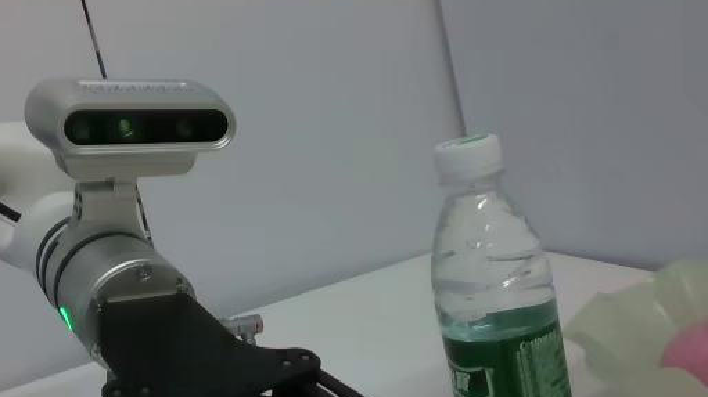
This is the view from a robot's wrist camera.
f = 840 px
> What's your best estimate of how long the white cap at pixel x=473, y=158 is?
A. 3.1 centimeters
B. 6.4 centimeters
A. 3.1 centimeters
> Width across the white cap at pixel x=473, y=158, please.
2.0 centimeters.
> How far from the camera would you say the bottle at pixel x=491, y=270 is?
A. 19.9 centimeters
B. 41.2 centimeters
B. 41.2 centimeters
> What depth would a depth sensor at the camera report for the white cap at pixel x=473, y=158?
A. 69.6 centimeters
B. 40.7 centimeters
B. 40.7 centimeters
